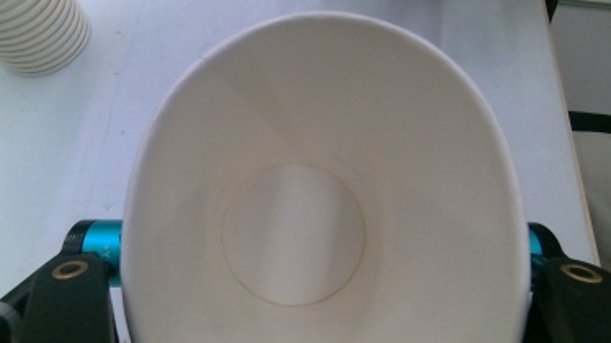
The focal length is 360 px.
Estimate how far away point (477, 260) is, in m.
0.079
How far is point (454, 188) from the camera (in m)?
0.086
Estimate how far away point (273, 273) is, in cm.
12.1
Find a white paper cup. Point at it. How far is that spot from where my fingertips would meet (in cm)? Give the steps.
Where the fingertips would meet: pixel (299, 219), depth ≈ 11.4 cm
White paper cup: pixel (324, 214), depth ≈ 12.4 cm
Forward = object depth - fingertip depth = 12.4 - 11.4 = 1.0 cm
Right of the fingertips ≈ 0.9 cm
Down from the fingertips ≈ -0.1 cm
Total distance = sqrt(forward^2 + right^2 + down^2) = sqrt(1.0^2 + 0.9^2 + (-0.1)^2) = 1.3 cm
